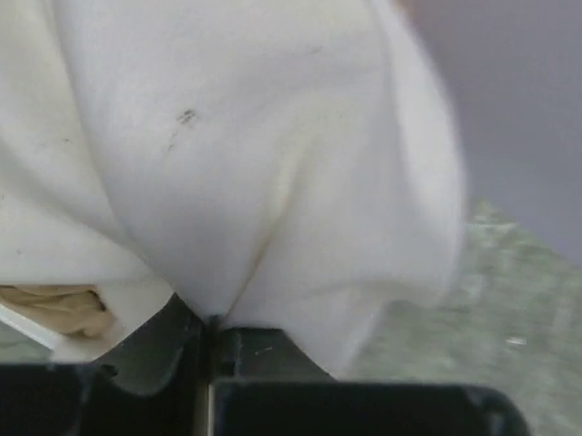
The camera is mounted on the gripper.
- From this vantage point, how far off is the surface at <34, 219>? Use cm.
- around 16.3 centimeters
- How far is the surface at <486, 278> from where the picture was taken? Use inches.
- around 17.9 inches
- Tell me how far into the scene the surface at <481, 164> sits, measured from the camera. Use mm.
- around 421 millimeters
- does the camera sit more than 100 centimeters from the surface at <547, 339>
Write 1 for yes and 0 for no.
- 0
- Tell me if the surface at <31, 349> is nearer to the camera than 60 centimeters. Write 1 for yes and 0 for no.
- 1
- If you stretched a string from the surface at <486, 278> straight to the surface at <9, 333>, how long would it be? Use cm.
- around 37.9 centimeters
